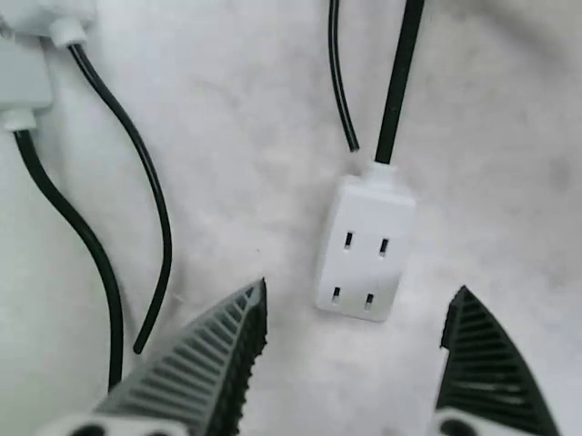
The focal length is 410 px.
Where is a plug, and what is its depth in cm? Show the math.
Location: (370, 222)
Edges: (350, 315), (385, 164)
Apparent span = √((385 − 350)² + (315 − 164)²) = 155 px
Physical span ≈ 5.7 cm
Depth = focal length × physical span ÷ apparent span = 410 × 5.7 ÷ 155 = 15.1 cm
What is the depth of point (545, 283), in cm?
15.7
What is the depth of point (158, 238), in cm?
17.4
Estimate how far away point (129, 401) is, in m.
0.081
